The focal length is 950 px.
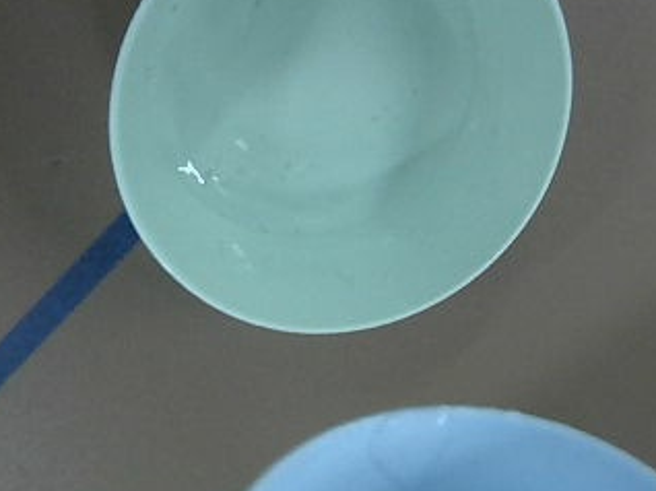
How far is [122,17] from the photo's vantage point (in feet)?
0.90

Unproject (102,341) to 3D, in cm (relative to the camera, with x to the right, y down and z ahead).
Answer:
(-7.2, 3.1, 30.9)

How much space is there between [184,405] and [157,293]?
4.2 centimetres

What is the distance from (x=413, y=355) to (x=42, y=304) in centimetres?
12.6

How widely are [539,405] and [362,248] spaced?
11.0cm

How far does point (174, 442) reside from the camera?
1.075ft

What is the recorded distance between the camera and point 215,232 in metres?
0.29

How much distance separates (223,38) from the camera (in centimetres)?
27.4

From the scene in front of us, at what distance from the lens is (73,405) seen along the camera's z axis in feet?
1.03

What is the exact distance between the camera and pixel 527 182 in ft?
0.90

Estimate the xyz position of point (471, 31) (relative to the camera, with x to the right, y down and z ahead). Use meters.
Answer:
(0.042, -0.063, 0.278)

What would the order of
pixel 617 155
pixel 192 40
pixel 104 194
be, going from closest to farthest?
pixel 192 40 < pixel 104 194 < pixel 617 155

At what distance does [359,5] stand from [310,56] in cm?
2.1

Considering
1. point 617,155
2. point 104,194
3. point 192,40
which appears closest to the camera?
point 192,40

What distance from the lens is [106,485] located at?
328mm

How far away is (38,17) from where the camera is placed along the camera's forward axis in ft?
0.89

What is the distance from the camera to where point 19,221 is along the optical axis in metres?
0.29

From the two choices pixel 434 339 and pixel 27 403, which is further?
pixel 434 339

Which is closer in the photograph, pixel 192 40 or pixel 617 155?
pixel 192 40

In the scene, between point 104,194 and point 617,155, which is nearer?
point 104,194

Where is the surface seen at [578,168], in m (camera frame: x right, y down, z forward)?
(0.086, -0.027, 0.323)

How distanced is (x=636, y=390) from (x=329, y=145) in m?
0.16

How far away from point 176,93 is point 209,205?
0.04 meters
